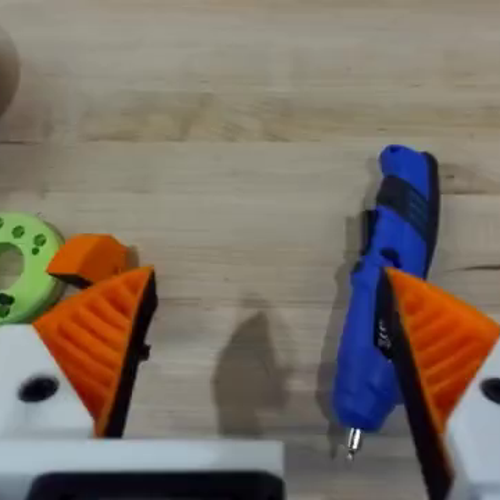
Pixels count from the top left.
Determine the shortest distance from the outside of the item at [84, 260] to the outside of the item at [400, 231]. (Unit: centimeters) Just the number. 15.8
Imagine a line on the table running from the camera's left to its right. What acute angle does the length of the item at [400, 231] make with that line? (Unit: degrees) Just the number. 75
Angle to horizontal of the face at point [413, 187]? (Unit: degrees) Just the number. 3
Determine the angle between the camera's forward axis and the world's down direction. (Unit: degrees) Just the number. 14
